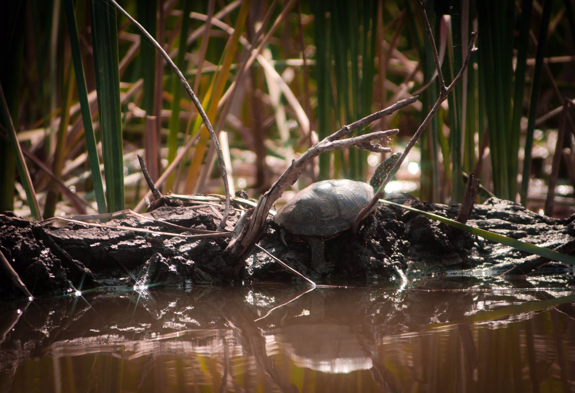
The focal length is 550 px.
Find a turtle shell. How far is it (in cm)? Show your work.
Pixel: (324, 207)
Edges: (277, 222), (372, 190)
Apparent size = sqrt((372 - 277)^2 + (222 - 190)^2) = 100 px
Physical size: about 15.2 cm
Distance from the camera = focal length * physical size / apparent size = 550 * 15.2 / 100 = 83.6 cm
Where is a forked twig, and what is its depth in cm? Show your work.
Pixel: (427, 118)
Edges: (355, 230), (472, 32)
Apparent size = sqrt((472 - 355)^2 + (230 - 32)^2) = 230 px
Physical size: about 27.3 cm
Distance from the camera = focal length * physical size / apparent size = 550 * 27.3 / 230 = 65.3 cm
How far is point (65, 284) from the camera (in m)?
0.712
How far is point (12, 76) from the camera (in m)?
0.751
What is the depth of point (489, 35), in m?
0.857
